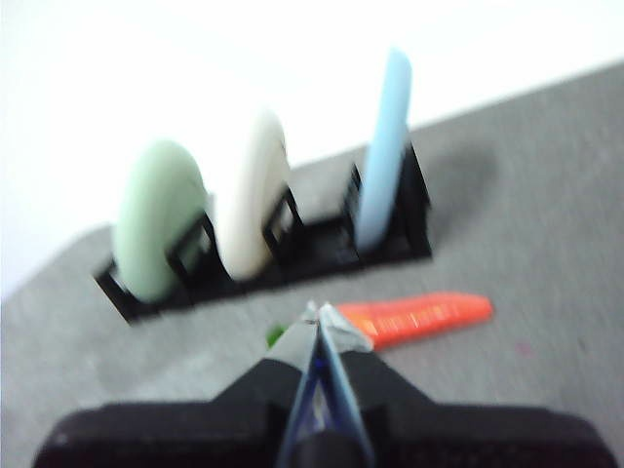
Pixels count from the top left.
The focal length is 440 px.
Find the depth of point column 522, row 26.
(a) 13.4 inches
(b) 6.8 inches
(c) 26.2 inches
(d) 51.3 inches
c

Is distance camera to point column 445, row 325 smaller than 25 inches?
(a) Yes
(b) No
a

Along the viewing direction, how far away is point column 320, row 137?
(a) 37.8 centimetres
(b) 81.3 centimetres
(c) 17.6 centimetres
b

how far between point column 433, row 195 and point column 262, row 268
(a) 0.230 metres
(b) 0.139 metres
a

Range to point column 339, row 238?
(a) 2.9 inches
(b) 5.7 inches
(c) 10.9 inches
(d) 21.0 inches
d

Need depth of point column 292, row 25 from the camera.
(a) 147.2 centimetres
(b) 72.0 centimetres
b

